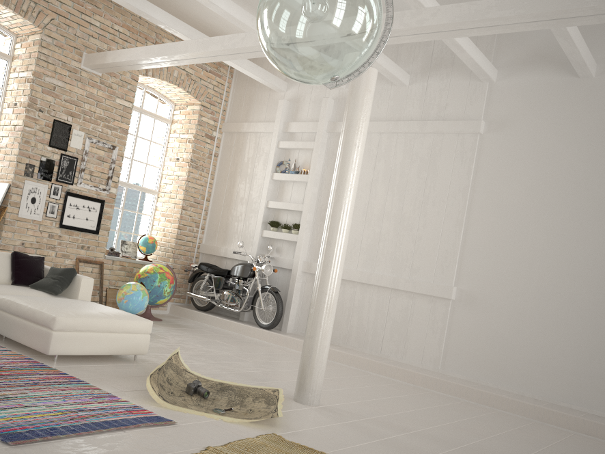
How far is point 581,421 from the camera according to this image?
683 cm

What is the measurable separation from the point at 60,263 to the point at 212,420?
5146 mm

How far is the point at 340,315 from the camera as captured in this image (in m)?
9.21

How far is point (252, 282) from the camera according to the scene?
31.6 feet

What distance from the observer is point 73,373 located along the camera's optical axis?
15.8ft

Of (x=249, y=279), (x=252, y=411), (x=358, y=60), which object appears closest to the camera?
(x=358, y=60)

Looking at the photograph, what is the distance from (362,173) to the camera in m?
9.38

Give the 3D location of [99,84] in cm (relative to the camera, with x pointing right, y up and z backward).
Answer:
(-300, 211, -875)

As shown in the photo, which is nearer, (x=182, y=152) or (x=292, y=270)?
(x=292, y=270)

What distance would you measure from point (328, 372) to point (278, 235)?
2937 mm

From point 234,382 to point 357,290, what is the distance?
12.1 feet

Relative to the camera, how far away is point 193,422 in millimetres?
4149

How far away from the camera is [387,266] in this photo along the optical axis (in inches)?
351

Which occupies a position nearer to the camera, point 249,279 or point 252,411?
point 252,411

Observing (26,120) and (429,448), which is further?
(26,120)

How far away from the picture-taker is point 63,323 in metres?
5.01

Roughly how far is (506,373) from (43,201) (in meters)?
6.48

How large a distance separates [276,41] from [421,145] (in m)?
6.85

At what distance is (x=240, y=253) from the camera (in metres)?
9.50

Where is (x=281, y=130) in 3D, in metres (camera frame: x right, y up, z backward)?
(-0.36, 1.61, -10.26)

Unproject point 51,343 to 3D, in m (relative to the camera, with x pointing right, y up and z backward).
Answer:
(-2.12, -0.99, -4.95)

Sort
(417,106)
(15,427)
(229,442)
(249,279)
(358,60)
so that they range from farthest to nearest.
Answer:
(249,279) → (417,106) → (229,442) → (15,427) → (358,60)

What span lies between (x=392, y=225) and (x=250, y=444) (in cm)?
549
